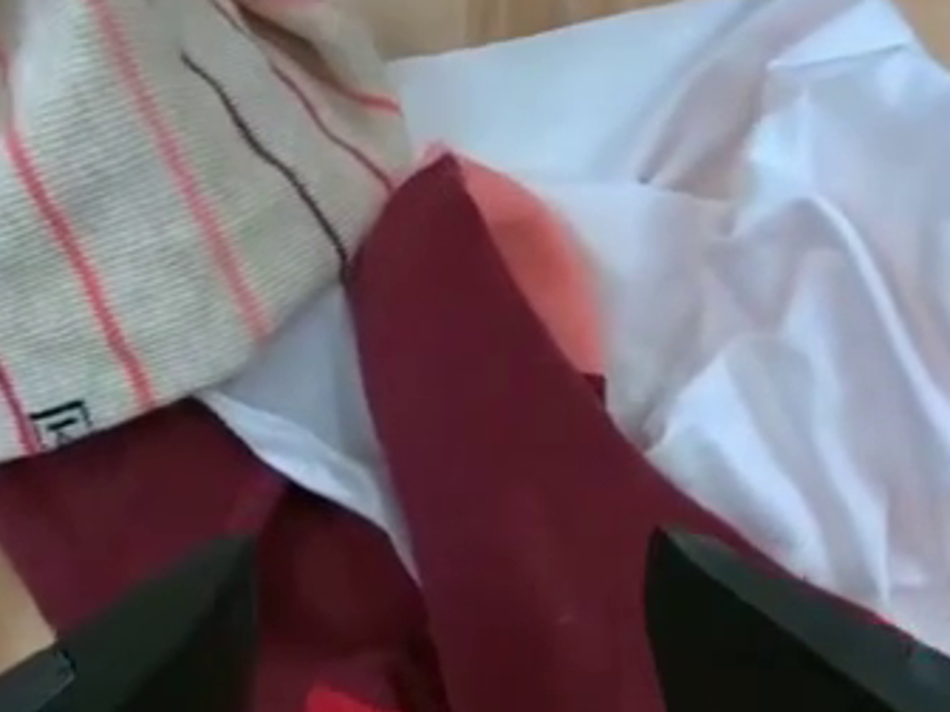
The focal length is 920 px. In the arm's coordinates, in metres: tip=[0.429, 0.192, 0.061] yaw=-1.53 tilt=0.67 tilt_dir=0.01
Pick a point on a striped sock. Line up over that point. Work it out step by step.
Striped sock: pixel (97, 156)
Where the gripper would land: (427, 601)
Offset right in the picture ≈ -0.048 m
Offset up in the picture ≈ 0.058 m
Picture right, in the arm's axes = (cos(yaw), sin(yaw)) = (cos(-1.53), sin(-1.53)) = (0.041, -0.999)
Picture up, in the arm's axes = (-sin(yaw), cos(yaw)) = (0.999, 0.041)
Move = offset right × picture right + offset up × picture up = -0.048 × (0.041, -0.999) + 0.058 × (0.999, 0.041) = (0.056, 0.050) m
Goal = tip + move = (0.429, 0.192) + (0.056, 0.050) = (0.485, 0.242) m
Length of the move = √(0.056² + 0.050²) = 0.075 m
Lined up before moving (within 0.02 m)? 0.075 ≥ 0.02, so no
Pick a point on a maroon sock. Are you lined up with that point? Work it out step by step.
Maroon sock: pixel (493, 552)
Where the gripper would land: (427, 601)
Offset right in the picture ≈ 0.010 m
Offset up in the picture ≈ 0.008 m
Picture right, in the arm's axes = (cos(yaw), sin(yaw)) = (cos(-1.53), sin(-1.53)) = (0.041, -0.999)
Picture up, in the arm's axes = (-sin(yaw), cos(yaw)) = (0.999, 0.041)
Move = offset right × picture right + offset up × picture up = 0.010 × (0.041, -0.999) + 0.008 × (0.999, 0.041) = (0.008, -0.010) m
Goal = tip + move = (0.429, 0.192) + (0.008, -0.010) = (0.437, 0.182) m
Length of the move = √(0.008² + (-0.010)²) = 0.013 m
Lined up (within 0.02 m)? 0.013 < 0.02, so yes
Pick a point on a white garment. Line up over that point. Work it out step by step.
White garment: pixel (860, 385)
Where the gripper would land: (427, 601)
Offset right in the picture ≈ 0.068 m
Offset up in the picture ≈ 0.032 m
Picture right, in the arm's axes = (cos(yaw), sin(yaw)) = (cos(-1.53), sin(-1.53)) = (0.041, -0.999)
Picture up, in the arm's axes = (-sin(yaw), cos(yaw)) = (0.999, 0.041)
Move = offset right × picture right + offset up × picture up = 0.068 × (0.041, -0.999) + 0.032 × (0.999, 0.041) = (0.035, -0.067) m
Goal = tip + move = (0.429, 0.192) + (0.035, -0.067) = (0.464, 0.125) m
Length of the move = √(0.035² + (-0.067)²) = 0.076 m
Lined up before moving (within 0.02 m)? 0.076 ≥ 0.02, so no
